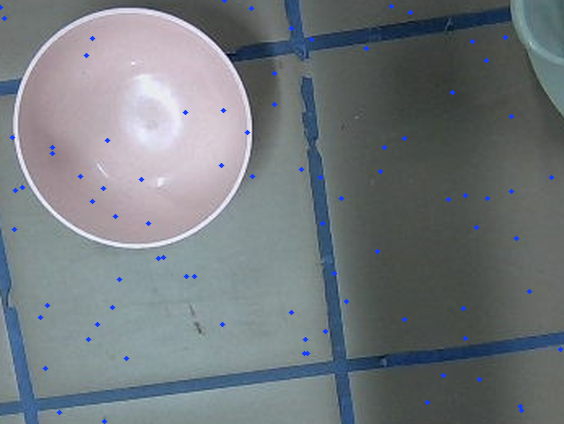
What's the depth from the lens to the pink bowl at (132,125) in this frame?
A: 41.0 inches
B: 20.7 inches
B
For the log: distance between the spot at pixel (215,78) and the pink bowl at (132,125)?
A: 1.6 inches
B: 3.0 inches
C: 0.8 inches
B
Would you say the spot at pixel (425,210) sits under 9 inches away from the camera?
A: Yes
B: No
B
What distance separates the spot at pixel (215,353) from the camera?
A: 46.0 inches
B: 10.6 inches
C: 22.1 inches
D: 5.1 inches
C
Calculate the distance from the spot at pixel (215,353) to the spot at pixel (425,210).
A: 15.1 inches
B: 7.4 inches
B
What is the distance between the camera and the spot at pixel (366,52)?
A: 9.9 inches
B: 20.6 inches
B
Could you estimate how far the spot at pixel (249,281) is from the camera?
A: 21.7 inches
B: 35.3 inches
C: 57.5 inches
A
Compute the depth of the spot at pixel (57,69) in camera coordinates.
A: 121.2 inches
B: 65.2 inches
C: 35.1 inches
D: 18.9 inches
D
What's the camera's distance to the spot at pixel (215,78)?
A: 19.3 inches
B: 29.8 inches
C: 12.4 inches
A
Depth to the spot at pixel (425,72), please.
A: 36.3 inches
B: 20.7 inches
B
